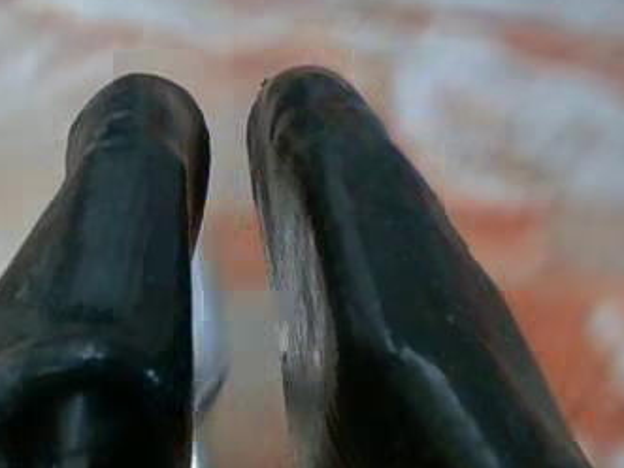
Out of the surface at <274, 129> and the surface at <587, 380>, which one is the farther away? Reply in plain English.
Between the surface at <274, 129> and the surface at <587, 380>, the object deeper in the scene is the surface at <587, 380>.
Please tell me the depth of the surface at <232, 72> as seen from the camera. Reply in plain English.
Seen from the camera, the surface at <232, 72> lies at a depth of 23.4 cm.
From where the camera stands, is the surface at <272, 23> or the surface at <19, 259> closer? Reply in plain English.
Measured from the camera, the closer of the surface at <272, 23> and the surface at <19, 259> is the surface at <19, 259>.
